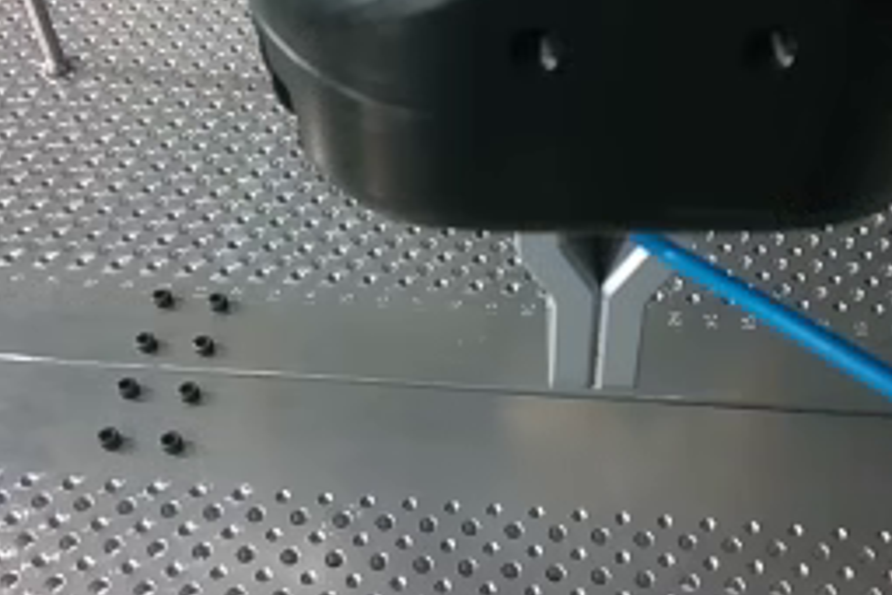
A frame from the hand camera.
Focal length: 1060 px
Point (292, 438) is 0 in above the work surface.
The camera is 17 in above the work surface.
